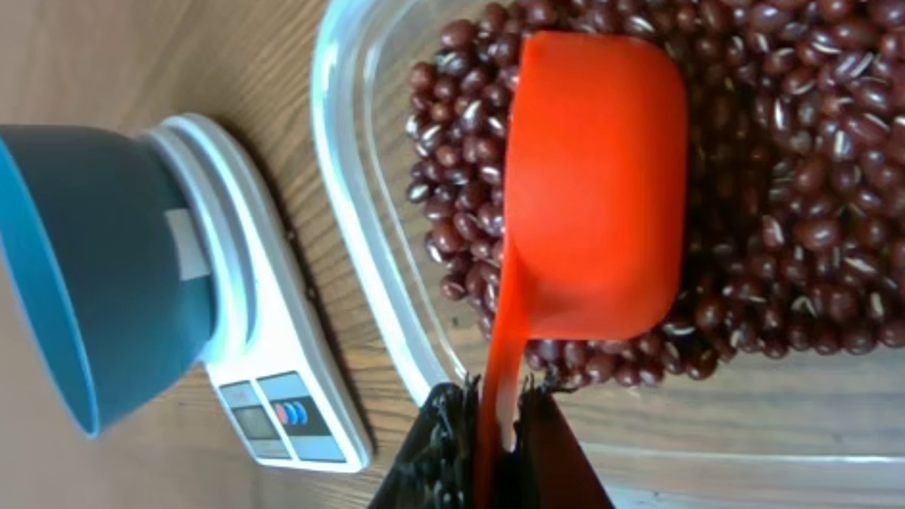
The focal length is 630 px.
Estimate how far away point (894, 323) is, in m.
0.107
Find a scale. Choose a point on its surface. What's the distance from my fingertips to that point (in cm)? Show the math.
Where the fingertips would meet: pixel (510, 420), depth ≈ 9.5 cm
Scale: pixel (275, 377), depth ≈ 34.3 cm
Ahead = object depth − fingertip depth = 34.3 − 9.5 = 24.8 cm
Right of the fingertips ≈ -13.0 cm
Down from the fingertips ≈ 6.8 cm
Straight-line distance = √(ahead² + right² + down²) = √(24.8² + (-13.0)² + 6.8²) = 28.8 cm
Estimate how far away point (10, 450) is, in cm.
89.8
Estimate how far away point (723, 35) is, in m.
0.120
